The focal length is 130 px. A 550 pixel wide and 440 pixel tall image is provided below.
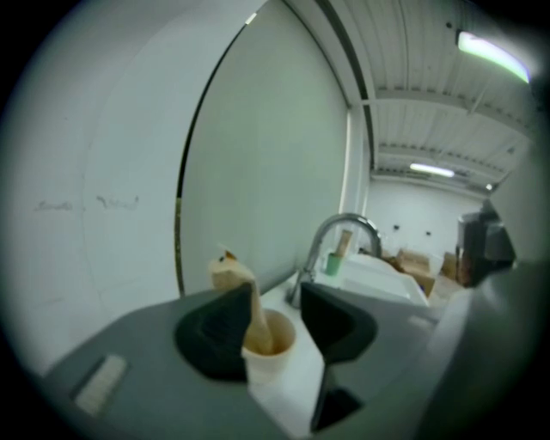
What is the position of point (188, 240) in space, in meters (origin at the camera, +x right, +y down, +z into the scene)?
(-0.197, 0.048, 0.259)

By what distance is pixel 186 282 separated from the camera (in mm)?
259

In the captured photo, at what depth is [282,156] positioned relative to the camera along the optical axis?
46.3 centimetres

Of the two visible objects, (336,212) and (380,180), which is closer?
(336,212)

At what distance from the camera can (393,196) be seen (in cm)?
310.1

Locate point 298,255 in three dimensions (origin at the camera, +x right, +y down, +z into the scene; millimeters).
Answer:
(128, 206, 706)

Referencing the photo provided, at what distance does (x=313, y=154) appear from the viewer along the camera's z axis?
661mm

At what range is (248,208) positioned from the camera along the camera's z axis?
38.3cm

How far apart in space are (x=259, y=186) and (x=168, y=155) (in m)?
0.313

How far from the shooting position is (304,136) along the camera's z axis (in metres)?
0.566

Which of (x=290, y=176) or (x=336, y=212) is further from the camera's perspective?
(x=336, y=212)

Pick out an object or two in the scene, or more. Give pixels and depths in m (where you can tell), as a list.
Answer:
- toothbrush (230, 272): 0.129 m
- cup (272, 351)

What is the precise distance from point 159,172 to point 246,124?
1.056 feet

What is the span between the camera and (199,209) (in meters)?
0.271

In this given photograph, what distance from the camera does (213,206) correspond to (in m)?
0.297

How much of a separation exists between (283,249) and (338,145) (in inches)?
43.12

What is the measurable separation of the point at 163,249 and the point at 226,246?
236 millimetres

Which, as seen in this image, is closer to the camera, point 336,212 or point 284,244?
point 284,244
